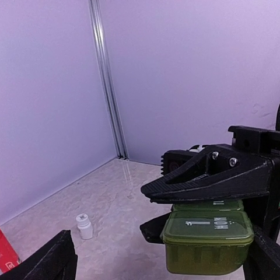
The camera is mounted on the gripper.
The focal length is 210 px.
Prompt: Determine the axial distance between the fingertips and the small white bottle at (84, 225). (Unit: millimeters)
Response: Approx. 196 millimeters.

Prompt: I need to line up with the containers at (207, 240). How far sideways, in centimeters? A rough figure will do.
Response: Right: 2 centimeters.

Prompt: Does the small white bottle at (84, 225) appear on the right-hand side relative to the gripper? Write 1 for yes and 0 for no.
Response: 0

